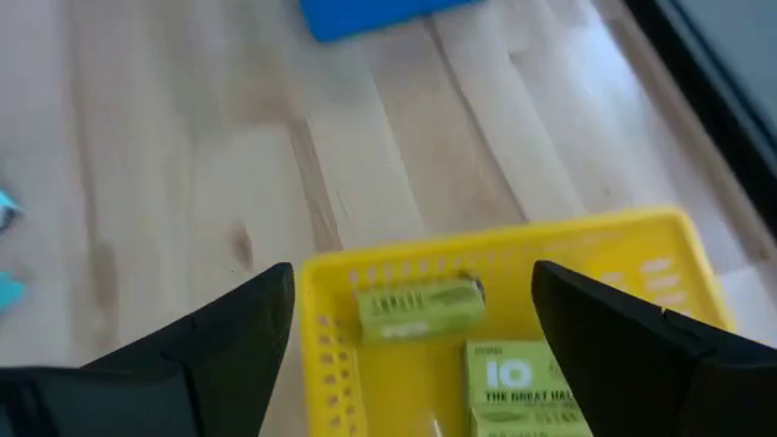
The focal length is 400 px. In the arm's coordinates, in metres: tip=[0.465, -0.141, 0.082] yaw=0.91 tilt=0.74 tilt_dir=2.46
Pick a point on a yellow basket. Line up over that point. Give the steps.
Yellow basket: at (384, 387)
Where the gripper would land: (409, 315)
Gap right in the image ~ -0.011 m
Gap up in the image ~ -0.029 m
Image right, in the arm's axes = (cos(yaw), sin(yaw)) = (cos(0.91), sin(0.91)) = (0.614, 0.790)
Image up, in the arm's axes = (-sin(yaw), cos(yaw)) = (-0.790, 0.614)
Move = gap right * image right + gap up * image up = -0.011 * (0.614, 0.790) + (-0.029) * (-0.790, 0.614) = (0.016, -0.026) m
New position = tip + move = (0.465, -0.141) + (0.016, -0.026) = (0.481, -0.167) m
Distance to move = sqrt(0.016**2 + (-0.026)**2) = 0.031 m
Already lined up (within 0.02 m)? 0.031 >= 0.02, so no
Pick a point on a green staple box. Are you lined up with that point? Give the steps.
Green staple box: at (419, 310)
Where the gripper would land: (409, 315)
Gap right in the image ~ 0.004 m
Gap up in the image ~ 0.002 m
Image right, in the arm's axes = (cos(yaw), sin(yaw)) = (cos(0.91), sin(0.91)) = (0.614, 0.790)
Image up, in the arm's axes = (-sin(yaw), cos(yaw)) = (-0.790, 0.614)
Move = gap right * image right + gap up * image up = 0.004 * (0.614, 0.790) + 0.002 * (-0.790, 0.614) = (0.001, 0.004) m
New position = tip + move = (0.465, -0.141) + (0.001, 0.004) = (0.466, -0.137) m
Distance to move = sqrt(0.001**2 + 0.004**2) = 0.004 m
Lined up (within 0.02 m)? 0.004 < 0.02, so yes
